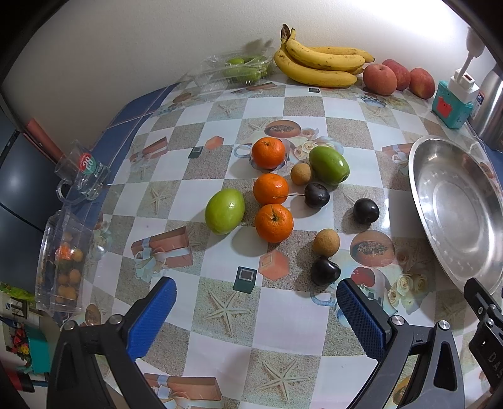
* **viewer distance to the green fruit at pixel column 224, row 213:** 17.8 cm
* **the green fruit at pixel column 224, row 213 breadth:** 4.7 cm
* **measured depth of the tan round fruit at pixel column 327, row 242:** 16.0 cm
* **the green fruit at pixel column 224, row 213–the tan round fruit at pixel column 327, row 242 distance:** 9.7 cm
